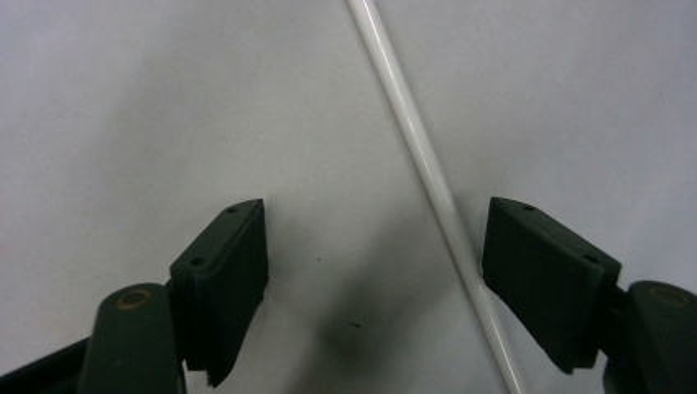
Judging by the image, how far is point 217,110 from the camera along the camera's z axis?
0.106 meters

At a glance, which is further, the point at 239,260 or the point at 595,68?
the point at 595,68

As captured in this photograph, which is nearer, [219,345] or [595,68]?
[219,345]

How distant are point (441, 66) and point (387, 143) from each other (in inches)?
1.15

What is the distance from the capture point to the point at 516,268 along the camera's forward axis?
80 millimetres

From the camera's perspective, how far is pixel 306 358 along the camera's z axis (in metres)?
0.107

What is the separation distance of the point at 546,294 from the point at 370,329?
0.174 feet

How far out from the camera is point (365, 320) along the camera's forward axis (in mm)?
108

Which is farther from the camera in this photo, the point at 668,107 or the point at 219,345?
the point at 668,107

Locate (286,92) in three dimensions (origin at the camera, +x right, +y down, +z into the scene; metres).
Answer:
(-0.019, -0.032, 0.107)

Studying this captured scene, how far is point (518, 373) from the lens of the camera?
11.0cm

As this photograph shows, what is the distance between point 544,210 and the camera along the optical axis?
0.111m

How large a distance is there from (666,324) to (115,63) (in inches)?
5.59

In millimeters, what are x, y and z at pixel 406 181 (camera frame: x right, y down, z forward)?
(18, -5, 109)

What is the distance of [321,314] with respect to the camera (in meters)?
0.108

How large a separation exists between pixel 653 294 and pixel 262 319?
0.093 meters

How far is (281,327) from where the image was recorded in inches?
4.21

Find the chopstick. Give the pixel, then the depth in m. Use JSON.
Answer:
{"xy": [428, 183], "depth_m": 0.109}
